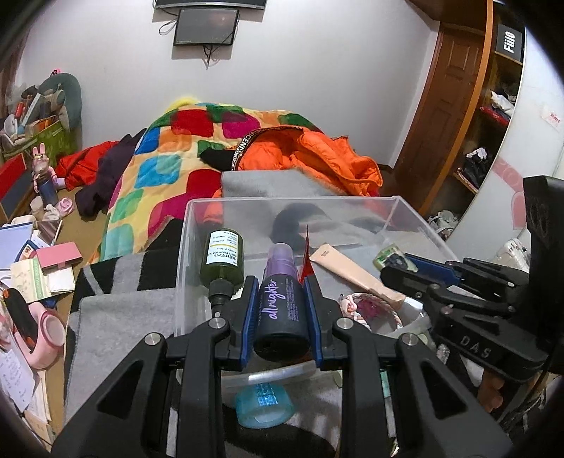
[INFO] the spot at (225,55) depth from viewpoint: 1.103 meters
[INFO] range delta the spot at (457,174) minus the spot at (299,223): 0.817 meters
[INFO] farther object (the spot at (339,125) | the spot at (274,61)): the spot at (339,125)
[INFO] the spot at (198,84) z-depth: 1.194 meters
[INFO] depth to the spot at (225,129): 0.679 meters
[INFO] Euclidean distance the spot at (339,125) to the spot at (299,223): 1.884 meters
